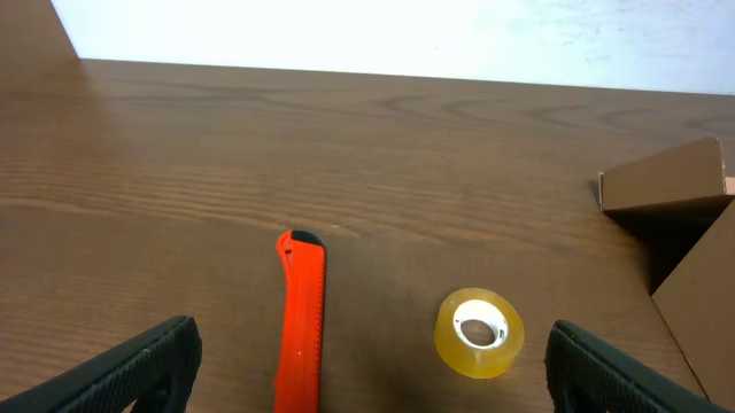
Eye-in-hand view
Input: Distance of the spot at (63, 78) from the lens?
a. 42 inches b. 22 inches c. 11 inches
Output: b. 22 inches
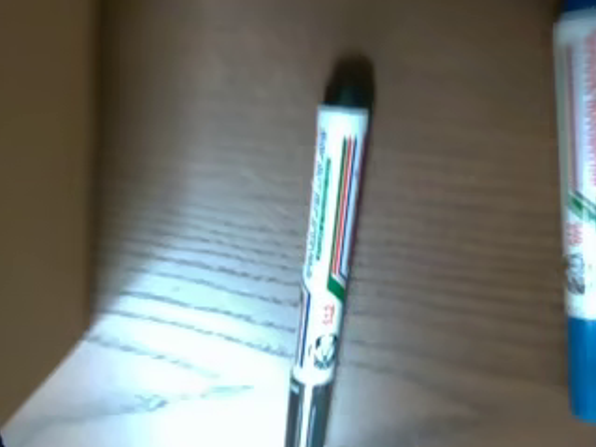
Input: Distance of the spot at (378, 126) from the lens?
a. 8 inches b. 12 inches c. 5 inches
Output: a. 8 inches
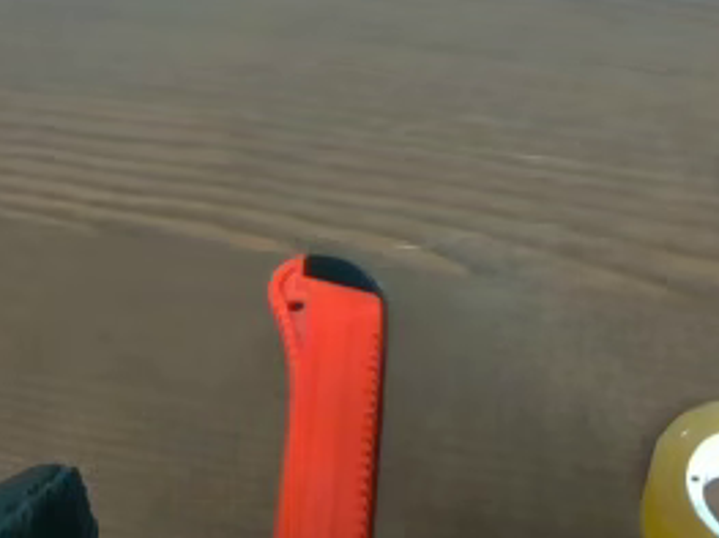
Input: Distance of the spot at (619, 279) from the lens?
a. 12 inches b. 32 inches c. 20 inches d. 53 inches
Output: a. 12 inches
